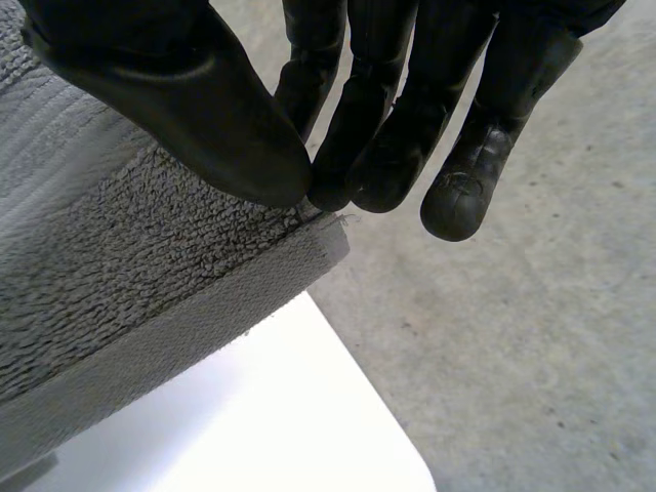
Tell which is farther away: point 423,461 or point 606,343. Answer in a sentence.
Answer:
That would be point 423,461.
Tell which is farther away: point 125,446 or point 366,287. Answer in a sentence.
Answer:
That would be point 366,287.
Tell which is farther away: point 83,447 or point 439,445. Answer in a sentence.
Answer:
That would be point 439,445.
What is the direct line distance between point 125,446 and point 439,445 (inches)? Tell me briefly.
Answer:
Close to 19.7 inches.
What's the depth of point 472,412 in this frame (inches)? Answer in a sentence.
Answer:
The camera is 24.0 inches from point 472,412.
